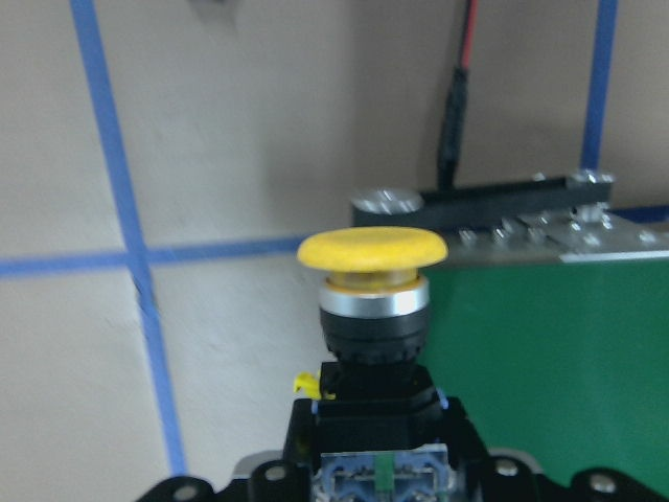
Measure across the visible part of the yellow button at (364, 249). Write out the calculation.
Real size: about 4.3 cm
Opposite edges: (299, 249), (446, 249)
Size in pixels = 446 - 299 = 147 px
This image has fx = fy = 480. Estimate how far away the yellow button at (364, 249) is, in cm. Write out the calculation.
Distance from the camera = focal length * real size / size in pixels = 480 * 4.3 / 147 = 14.0 cm
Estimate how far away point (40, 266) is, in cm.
24.9
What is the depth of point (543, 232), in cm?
20.3
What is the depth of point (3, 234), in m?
0.24
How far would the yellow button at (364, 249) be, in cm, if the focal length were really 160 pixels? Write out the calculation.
Distance from the camera = focal length * real size / size in pixels = 160 * 4.3 / 147 = 4.7 cm
